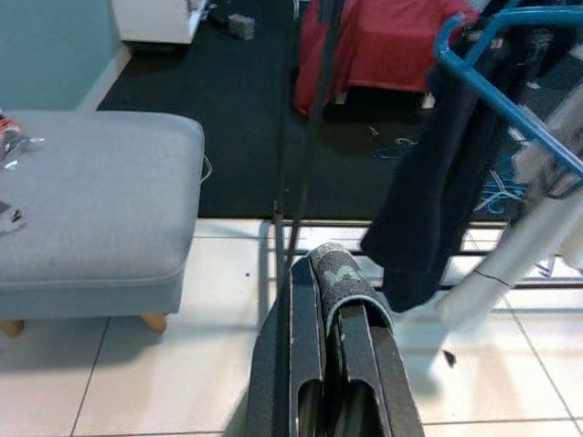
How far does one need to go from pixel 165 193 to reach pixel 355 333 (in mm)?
754

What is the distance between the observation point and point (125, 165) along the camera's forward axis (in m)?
0.82

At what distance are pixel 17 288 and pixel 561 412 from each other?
1202 mm

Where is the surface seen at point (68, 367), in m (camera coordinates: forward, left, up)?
(0.854, 0.511, -0.342)

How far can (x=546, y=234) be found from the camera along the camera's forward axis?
0.65 meters

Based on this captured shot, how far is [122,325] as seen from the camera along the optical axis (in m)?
0.94

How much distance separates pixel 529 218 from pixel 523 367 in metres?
0.52

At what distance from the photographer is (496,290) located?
752 millimetres

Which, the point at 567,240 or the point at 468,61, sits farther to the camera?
the point at 567,240

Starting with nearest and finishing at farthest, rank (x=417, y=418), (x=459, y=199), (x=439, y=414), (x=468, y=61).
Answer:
(x=417, y=418), (x=468, y=61), (x=459, y=199), (x=439, y=414)

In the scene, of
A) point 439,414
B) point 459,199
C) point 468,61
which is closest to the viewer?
point 468,61

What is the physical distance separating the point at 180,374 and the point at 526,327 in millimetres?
960

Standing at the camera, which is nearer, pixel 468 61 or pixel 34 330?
pixel 468 61

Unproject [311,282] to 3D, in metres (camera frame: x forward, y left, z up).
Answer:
(0.086, -0.005, -0.015)

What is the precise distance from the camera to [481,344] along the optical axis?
3.292 feet

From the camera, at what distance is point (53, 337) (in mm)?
897

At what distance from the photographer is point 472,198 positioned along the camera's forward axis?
2.025ft

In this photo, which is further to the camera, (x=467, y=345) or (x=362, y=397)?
(x=467, y=345)

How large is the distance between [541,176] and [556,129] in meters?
0.09

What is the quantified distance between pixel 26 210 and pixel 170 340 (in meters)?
0.44

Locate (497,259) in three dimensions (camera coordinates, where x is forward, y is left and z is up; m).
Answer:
(0.733, -0.410, -0.081)

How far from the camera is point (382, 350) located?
2.81 inches

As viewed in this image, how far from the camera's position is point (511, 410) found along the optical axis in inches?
34.77
